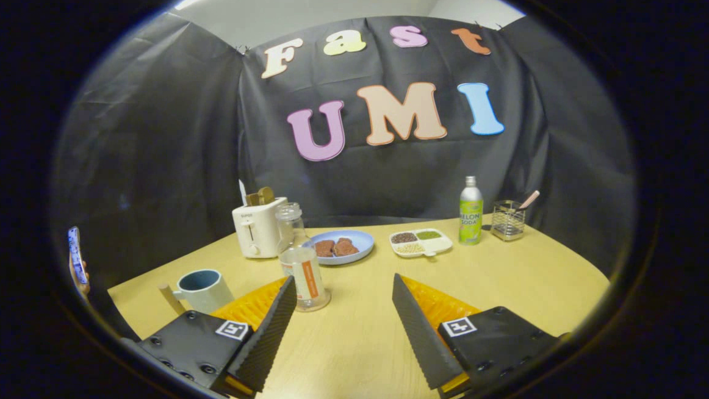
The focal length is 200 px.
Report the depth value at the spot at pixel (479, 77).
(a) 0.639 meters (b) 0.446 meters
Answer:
a
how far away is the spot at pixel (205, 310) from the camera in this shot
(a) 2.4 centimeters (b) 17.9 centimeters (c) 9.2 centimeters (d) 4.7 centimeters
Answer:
b
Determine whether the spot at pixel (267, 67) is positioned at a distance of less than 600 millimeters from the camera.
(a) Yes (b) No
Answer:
b
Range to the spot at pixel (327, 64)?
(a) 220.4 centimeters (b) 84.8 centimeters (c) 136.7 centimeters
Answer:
b
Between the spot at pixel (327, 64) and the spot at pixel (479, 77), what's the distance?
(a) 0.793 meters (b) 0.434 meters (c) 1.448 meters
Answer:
a
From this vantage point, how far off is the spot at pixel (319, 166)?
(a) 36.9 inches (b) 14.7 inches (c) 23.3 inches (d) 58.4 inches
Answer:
a
